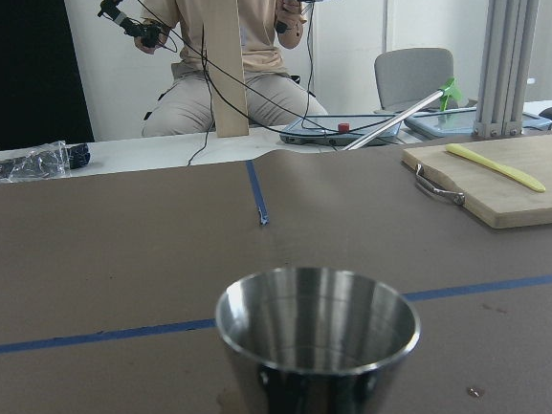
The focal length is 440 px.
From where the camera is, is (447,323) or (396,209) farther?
(396,209)

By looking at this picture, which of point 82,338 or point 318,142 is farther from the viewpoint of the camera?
point 318,142

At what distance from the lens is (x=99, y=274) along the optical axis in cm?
39.5

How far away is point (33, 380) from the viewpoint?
0.909 ft

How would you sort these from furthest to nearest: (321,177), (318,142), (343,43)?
(343,43) > (318,142) > (321,177)

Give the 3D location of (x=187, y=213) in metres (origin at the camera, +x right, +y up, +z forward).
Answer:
(-0.103, -0.008, 0.512)

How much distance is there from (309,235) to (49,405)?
263mm

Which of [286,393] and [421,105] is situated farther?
[421,105]

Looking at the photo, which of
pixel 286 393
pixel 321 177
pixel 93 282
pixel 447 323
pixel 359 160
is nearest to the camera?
pixel 286 393

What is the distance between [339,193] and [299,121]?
760 millimetres

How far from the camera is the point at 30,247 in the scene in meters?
0.456

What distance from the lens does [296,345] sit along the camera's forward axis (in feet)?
0.807

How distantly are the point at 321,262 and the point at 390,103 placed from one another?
6.453ft

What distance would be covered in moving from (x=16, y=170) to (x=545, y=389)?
96.5 centimetres

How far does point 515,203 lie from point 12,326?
1.490 feet

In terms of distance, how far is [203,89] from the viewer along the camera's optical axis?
1.559 metres

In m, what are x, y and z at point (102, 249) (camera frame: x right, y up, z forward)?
(-0.172, -0.042, 0.440)

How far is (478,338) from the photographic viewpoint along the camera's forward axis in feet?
0.941

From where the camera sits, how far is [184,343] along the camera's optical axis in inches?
11.85

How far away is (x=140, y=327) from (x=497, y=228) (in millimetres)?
332

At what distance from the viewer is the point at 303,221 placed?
18.58 inches

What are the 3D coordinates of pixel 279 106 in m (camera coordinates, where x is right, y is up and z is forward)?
(0.013, 0.343, 1.527)

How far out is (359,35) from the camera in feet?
8.347
